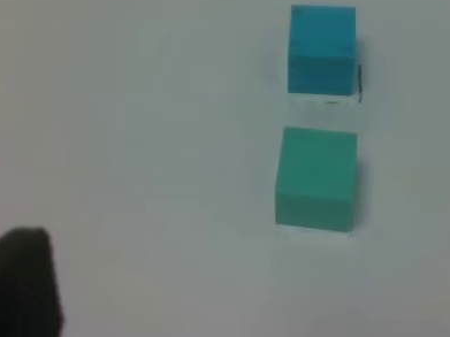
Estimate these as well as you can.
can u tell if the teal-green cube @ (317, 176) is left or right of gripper right
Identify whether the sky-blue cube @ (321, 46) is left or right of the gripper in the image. right
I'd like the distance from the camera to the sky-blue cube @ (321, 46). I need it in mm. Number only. 416
